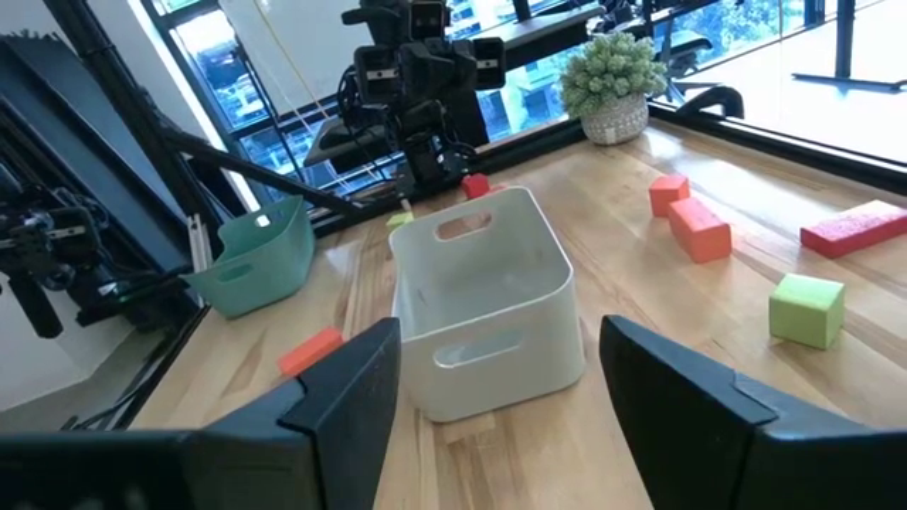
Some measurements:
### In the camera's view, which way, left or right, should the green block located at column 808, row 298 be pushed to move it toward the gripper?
left

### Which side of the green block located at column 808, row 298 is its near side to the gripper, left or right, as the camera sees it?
left

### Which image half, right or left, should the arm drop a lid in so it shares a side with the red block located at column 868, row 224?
right

